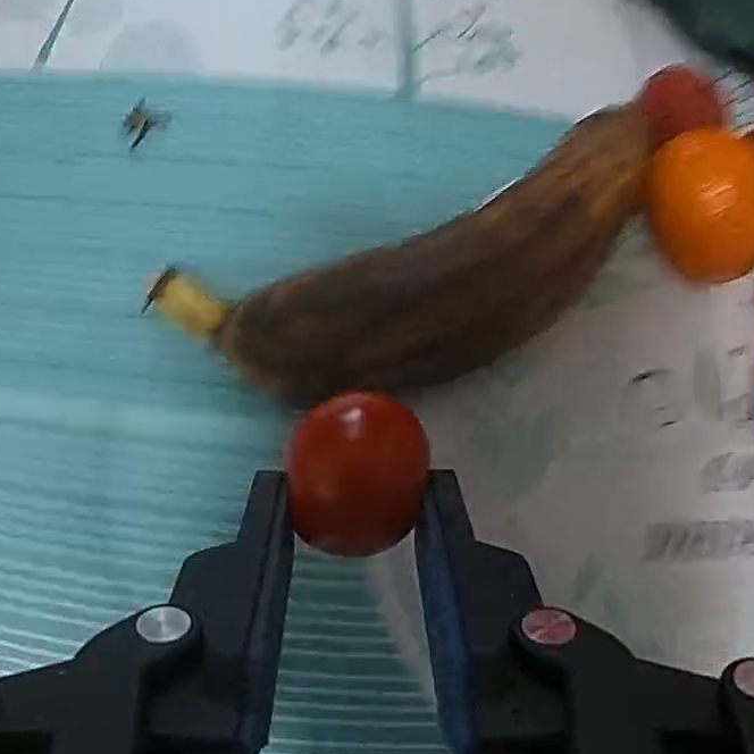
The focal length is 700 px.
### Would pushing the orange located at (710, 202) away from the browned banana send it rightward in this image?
Yes.

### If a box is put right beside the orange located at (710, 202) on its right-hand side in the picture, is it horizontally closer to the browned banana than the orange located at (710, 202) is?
No.

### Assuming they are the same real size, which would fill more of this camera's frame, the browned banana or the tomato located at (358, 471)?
The tomato.

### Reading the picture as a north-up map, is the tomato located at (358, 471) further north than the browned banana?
No.

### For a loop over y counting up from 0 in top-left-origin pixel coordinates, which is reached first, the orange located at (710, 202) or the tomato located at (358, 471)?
The orange.

